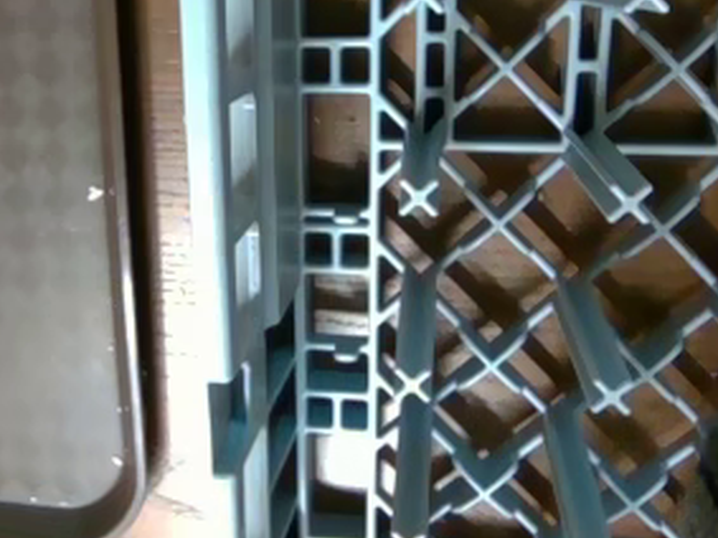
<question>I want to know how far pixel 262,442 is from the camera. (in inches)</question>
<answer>In camera coordinates, pixel 262,442 has a depth of 10.8 in.</answer>
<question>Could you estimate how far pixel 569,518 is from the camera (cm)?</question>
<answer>The distance between the lens and pixel 569,518 is 26.2 cm.</answer>
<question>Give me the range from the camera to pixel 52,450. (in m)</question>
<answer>Pixel 52,450 appears at a camera distance of 0.365 m.</answer>
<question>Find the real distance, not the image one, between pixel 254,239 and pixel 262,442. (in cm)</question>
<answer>The distance separating pixel 254,239 and pixel 262,442 is roughly 6.9 cm.</answer>
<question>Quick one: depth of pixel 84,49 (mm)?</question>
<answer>The z-distance from the camera to pixel 84,49 is 300 mm.</answer>
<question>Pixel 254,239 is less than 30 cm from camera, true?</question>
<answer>Yes.</answer>
